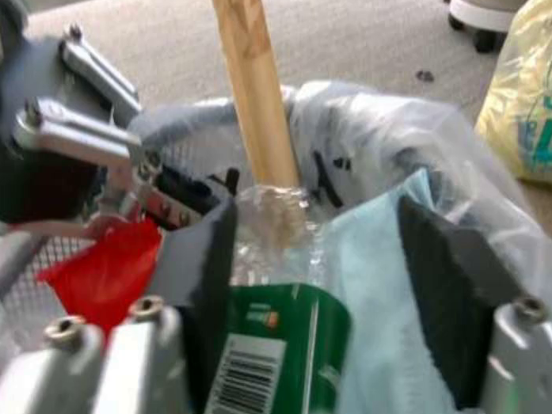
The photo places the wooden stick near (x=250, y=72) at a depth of 142 mm.
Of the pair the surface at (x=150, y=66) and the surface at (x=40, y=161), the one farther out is the surface at (x=150, y=66).
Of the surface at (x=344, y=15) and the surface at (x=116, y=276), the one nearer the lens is the surface at (x=116, y=276).
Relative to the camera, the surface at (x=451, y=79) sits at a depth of 1089 mm.
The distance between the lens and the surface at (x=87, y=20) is 1620 mm.
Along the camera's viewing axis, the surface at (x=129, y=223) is 157 mm out.
